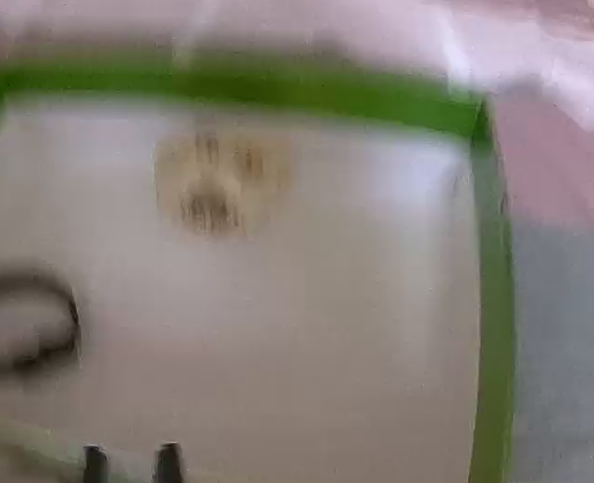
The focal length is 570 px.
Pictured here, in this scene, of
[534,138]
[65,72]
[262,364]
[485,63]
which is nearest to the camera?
[262,364]

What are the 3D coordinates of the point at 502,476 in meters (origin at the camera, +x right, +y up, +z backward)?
(0.066, -0.066, -0.155)

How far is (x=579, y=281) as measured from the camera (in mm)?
288

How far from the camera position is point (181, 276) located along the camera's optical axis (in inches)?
10.96

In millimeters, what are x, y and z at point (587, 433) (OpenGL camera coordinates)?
(145, -82, -238)

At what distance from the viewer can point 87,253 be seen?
0.284 metres

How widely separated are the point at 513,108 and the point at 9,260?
0.331 m

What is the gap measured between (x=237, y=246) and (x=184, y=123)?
7.2 centimetres

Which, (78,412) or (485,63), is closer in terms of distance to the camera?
(78,412)

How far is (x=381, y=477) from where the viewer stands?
22.2cm

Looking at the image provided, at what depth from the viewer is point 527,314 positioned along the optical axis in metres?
0.275

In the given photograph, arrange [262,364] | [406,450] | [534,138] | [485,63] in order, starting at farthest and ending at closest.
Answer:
1. [485,63]
2. [534,138]
3. [262,364]
4. [406,450]

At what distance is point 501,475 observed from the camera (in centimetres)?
15.6

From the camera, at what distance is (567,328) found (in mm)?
271

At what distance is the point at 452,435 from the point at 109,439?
15.1 centimetres

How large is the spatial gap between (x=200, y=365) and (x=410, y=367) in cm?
9.6

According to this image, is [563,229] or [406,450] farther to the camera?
[563,229]

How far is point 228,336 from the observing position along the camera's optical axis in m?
0.259

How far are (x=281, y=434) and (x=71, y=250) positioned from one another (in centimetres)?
14.8

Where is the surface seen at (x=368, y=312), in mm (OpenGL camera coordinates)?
(35, -33, -270)

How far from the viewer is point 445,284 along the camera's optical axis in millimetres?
281

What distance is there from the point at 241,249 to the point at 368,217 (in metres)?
0.071

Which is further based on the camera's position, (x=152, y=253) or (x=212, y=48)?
(x=212, y=48)
